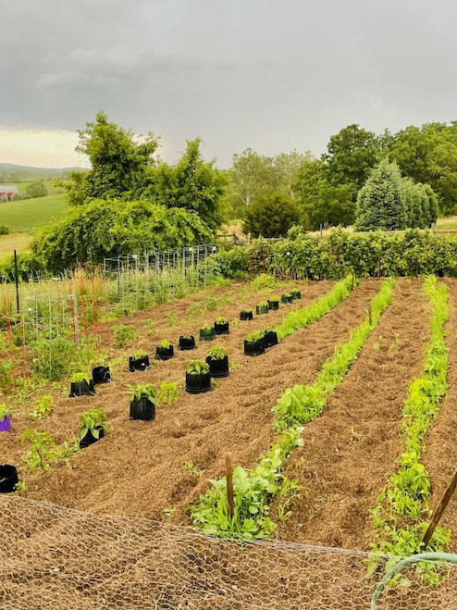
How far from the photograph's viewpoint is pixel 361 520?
12.1 ft

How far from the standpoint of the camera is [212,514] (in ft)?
11.9

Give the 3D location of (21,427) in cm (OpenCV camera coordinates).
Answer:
(-222, 131, 597)

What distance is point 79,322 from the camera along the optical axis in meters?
11.8

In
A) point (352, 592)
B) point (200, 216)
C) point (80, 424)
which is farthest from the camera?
point (200, 216)

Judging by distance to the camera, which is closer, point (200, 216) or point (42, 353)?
point (42, 353)

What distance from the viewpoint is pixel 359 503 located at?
3.84 m

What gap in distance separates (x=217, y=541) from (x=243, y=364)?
448 cm

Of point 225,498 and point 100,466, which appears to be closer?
point 225,498

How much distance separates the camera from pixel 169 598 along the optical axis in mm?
3031

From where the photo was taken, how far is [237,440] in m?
5.08

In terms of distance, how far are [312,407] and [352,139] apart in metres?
39.5

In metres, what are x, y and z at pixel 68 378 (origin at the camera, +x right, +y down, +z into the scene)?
(-2.24, 1.03, 7.80)

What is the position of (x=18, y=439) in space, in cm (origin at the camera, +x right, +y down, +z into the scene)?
(-212, 135, 561)

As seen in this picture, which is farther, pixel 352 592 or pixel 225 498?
pixel 225 498

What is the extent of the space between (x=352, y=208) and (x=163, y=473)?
36769mm

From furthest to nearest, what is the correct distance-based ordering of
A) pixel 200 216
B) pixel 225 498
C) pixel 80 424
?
pixel 200 216 > pixel 80 424 > pixel 225 498

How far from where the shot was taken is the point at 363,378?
664cm

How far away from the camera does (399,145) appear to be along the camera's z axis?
4141cm

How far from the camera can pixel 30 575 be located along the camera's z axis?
129 inches

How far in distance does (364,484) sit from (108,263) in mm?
16345

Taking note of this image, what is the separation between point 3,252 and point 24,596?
25.3 metres

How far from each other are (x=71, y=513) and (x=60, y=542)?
0.34 meters
